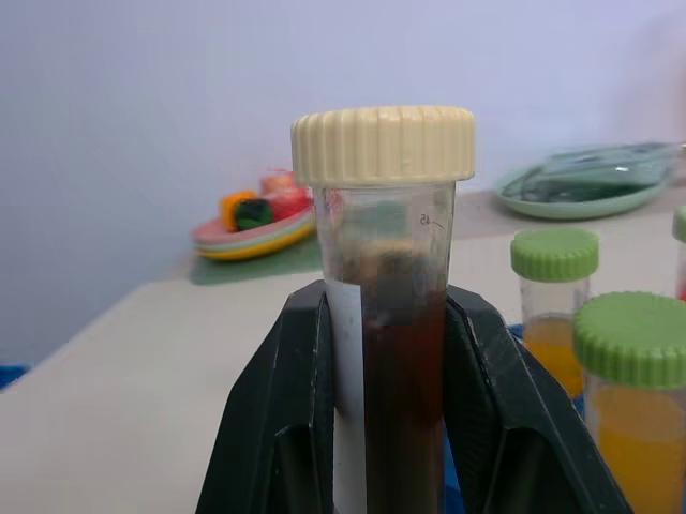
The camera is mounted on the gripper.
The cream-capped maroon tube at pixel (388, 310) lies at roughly 74 millimetres from the camera.
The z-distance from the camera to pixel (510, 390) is 61 millimetres.
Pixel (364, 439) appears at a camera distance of 82 millimetres.
